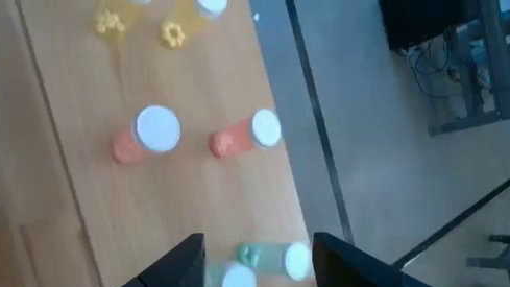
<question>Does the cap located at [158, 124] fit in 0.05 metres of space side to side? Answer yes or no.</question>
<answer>yes</answer>
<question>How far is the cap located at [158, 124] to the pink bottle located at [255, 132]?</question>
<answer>0.072 metres</answer>
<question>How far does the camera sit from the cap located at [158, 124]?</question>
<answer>0.191 metres</answer>
